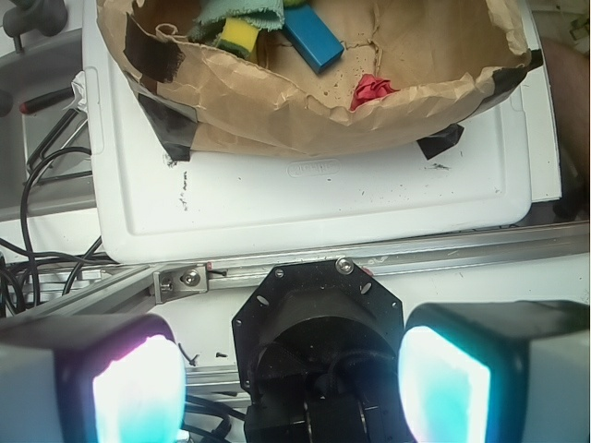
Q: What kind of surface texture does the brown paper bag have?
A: Wrinkled and creased
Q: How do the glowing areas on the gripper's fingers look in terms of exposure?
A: Very bright and overexposed
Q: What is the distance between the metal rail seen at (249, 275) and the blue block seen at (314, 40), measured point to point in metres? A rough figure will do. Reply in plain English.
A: Looks like 0.23 m.
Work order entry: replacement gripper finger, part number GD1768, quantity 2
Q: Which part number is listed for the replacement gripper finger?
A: GD1768
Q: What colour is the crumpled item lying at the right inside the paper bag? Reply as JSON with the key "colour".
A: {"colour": "red"}
